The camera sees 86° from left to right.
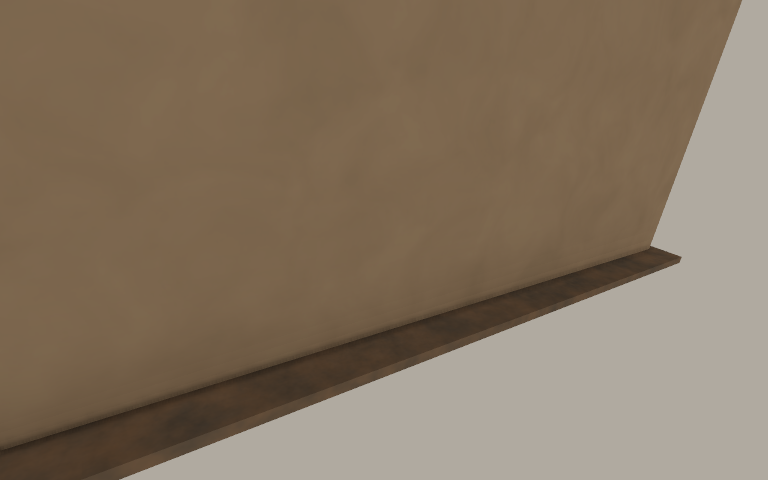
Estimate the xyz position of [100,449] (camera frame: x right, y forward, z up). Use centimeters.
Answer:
(-79.2, 115.5, -58.5)

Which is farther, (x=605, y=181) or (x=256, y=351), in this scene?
(x=605, y=181)

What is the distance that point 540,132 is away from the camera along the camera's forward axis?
195.5cm

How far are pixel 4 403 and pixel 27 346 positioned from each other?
0.172 meters

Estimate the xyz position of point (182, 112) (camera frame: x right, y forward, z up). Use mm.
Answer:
(-523, 1074, 331)

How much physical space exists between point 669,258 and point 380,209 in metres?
2.684

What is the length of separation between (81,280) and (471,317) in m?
1.565

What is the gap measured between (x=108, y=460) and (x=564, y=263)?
94.59 inches

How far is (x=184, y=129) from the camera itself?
3.580 ft

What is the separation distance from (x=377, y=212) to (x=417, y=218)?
0.688 ft

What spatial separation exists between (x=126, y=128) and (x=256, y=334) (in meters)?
0.771

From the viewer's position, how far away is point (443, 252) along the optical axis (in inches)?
73.63

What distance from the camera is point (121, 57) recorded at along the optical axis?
96.2cm

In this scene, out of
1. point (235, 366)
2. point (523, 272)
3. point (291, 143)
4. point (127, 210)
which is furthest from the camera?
point (523, 272)

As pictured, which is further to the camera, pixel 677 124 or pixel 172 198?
pixel 677 124

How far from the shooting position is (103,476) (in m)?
1.102

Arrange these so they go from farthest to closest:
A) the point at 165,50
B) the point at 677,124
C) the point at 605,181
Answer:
the point at 677,124
the point at 605,181
the point at 165,50

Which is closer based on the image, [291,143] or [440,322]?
[291,143]

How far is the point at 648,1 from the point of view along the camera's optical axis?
2067 mm

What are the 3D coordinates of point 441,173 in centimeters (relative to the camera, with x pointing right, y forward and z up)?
(23.4, 168.4, 27.1)

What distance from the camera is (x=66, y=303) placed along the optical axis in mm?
1082

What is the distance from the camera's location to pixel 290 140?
126.8 centimetres

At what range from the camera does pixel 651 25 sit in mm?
2159
